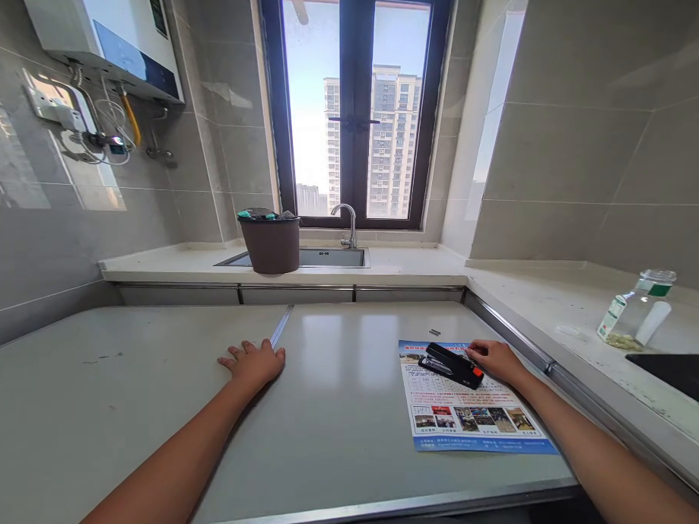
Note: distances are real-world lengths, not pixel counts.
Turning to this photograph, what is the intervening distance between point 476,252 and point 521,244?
0.666 ft

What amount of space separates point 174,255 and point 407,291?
1.045m

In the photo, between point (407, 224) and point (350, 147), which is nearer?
point (350, 147)

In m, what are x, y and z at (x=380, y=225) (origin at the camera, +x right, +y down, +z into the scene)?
(0.194, -0.300, 1.451)

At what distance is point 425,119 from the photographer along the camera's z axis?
1.121 m

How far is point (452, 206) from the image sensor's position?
1.247 meters

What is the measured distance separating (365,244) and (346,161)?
60.3 cm

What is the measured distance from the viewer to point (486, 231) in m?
0.899

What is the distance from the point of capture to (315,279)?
2.932 ft

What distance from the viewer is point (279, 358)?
0.536m

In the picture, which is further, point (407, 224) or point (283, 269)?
point (407, 224)

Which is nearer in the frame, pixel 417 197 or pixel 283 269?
pixel 283 269

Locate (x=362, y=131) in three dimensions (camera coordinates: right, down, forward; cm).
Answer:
(6.8, -86.1, 116.0)

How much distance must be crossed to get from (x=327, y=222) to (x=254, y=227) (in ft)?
2.028

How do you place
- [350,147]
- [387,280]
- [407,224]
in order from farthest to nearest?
[407,224], [350,147], [387,280]

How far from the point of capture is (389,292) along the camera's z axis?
3.154 feet

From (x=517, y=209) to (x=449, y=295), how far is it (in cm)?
52.6

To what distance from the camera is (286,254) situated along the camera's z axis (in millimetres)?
877

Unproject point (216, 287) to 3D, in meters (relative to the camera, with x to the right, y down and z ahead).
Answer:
(-0.497, 0.129, 0.952)

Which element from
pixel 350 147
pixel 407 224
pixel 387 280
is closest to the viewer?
pixel 387 280

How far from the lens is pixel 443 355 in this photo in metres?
0.483

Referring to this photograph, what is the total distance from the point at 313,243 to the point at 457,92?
3.785ft

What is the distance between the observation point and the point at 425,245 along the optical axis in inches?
52.25
